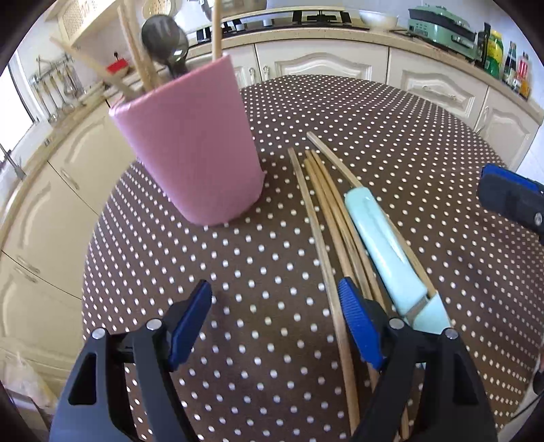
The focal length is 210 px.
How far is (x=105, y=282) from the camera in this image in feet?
0.461

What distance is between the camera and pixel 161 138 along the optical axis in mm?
88

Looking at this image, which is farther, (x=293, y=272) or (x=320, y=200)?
(x=320, y=200)

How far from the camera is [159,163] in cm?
10.1

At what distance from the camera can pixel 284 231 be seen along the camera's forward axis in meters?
0.143

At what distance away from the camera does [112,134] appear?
69.1 centimetres

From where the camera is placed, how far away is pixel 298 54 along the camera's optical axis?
415mm

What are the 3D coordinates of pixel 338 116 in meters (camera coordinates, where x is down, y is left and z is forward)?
(-0.135, -0.080, 0.220)

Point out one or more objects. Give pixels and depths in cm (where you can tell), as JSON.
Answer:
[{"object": "pink utensil cup", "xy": [193, 146], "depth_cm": 9.8}, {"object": "dark spoon", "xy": [167, 37]}, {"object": "pale blue sheathed knife", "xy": [384, 245], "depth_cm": 11.6}, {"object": "brown dotted table", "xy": [237, 272], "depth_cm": 13.2}]

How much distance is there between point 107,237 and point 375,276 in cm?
24.4

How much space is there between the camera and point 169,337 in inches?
2.55

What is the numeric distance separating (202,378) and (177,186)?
119 mm

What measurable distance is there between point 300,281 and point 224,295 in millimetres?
47

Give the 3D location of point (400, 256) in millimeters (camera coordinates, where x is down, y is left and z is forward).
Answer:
(18, -77, 110)

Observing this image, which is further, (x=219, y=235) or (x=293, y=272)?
(x=219, y=235)

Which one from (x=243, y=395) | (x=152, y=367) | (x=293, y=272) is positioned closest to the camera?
(x=152, y=367)

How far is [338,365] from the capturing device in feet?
0.298

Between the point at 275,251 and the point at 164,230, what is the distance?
97 millimetres
